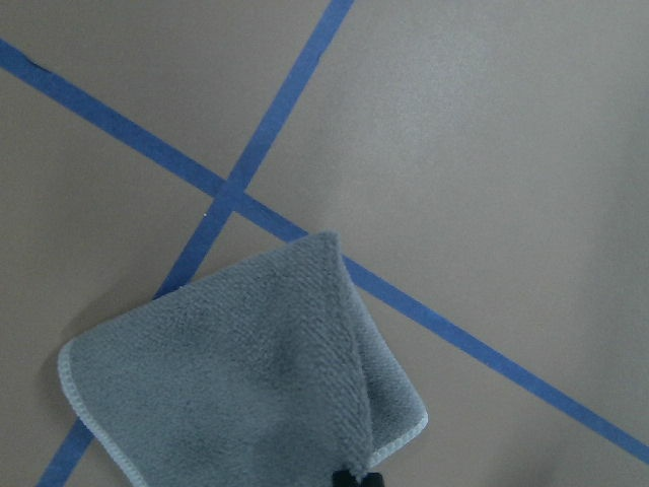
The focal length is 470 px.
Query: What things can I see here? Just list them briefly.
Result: Grey cloth, blue lines, beige surface, small dark object at the bottom edge
Query: The surface at (x=458, y=440) and the surface at (x=44, y=273): which is further from the camera?
Result: the surface at (x=458, y=440)
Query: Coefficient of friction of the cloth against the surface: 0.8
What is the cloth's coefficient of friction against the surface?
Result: The cloth's coefficient of friction against the surface is 0.8.
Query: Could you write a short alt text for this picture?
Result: A folded grey cloth lies on a beige surface marked with crossing blue lines.
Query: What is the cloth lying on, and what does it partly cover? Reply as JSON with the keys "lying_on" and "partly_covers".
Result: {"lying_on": "flat beige surface", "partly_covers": "blue lines"}
